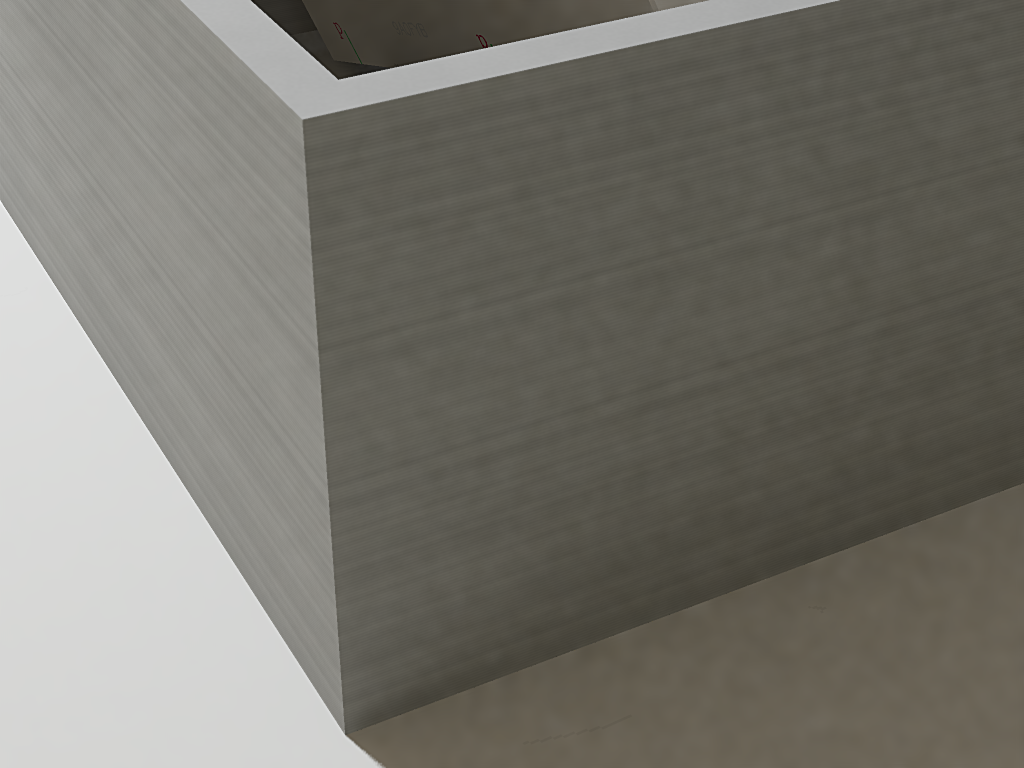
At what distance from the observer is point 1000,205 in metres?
0.335

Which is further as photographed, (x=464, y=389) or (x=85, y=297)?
(x=85, y=297)

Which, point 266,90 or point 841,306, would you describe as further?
point 841,306

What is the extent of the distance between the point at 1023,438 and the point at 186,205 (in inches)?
7.02

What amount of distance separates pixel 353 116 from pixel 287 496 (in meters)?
0.081

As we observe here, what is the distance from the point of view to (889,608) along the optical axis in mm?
349

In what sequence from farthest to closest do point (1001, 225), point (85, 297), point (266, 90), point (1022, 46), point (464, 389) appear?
point (85, 297) → point (1001, 225) → point (1022, 46) → point (464, 389) → point (266, 90)

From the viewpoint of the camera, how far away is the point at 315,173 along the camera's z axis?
0.259m

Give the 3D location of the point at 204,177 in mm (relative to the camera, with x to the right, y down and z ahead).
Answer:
(-52, -35, 305)

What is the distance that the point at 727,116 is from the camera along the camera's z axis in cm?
29.1

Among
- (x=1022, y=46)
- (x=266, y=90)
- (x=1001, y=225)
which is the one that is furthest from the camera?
(x=1001, y=225)

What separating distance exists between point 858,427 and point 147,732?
0.145 metres

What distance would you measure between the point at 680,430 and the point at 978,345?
2.73 inches

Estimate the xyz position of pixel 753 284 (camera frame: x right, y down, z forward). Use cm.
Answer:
(4.2, -1.7, 31.4)

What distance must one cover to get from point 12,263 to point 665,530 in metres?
0.208

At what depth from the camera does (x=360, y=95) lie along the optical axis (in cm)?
26.0

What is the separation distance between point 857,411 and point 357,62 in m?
0.249

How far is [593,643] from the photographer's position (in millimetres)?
341

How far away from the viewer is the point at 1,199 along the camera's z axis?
1.593ft

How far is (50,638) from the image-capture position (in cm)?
34.2

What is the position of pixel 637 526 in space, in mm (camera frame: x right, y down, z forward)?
(23, 26, 330)

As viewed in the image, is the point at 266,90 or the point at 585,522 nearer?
the point at 266,90

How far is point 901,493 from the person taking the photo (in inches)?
14.32
